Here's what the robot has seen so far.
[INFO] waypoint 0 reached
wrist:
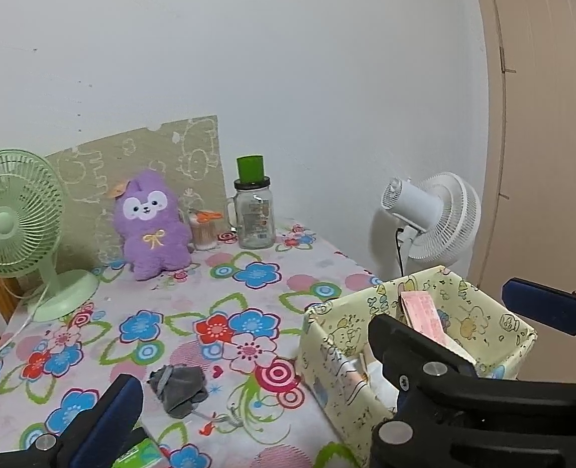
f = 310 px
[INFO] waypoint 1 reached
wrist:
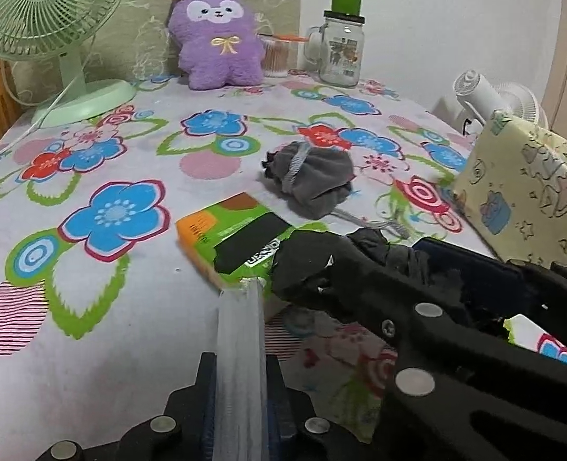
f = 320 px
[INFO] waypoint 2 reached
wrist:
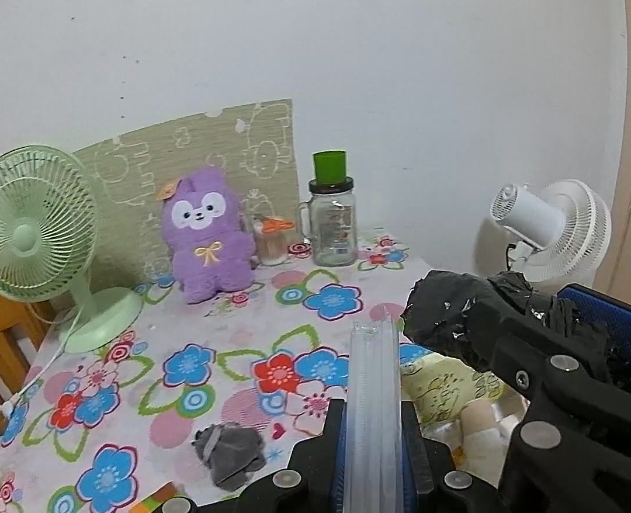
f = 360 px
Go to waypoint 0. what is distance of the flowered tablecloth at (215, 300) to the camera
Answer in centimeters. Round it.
47 cm
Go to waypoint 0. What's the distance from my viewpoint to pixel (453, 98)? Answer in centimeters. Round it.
93 cm
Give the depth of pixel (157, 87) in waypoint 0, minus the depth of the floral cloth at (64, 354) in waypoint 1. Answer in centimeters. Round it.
45 cm
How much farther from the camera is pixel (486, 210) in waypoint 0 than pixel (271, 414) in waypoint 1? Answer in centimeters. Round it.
103 cm
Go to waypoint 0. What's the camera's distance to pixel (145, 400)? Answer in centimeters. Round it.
29 cm
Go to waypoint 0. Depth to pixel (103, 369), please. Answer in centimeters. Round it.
33 cm
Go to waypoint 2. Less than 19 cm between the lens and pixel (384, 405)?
yes
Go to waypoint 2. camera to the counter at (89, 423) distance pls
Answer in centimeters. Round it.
34 cm
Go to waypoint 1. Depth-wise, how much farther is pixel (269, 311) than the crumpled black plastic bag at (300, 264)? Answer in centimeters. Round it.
2 cm
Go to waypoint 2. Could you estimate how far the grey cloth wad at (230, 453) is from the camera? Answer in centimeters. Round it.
26 cm
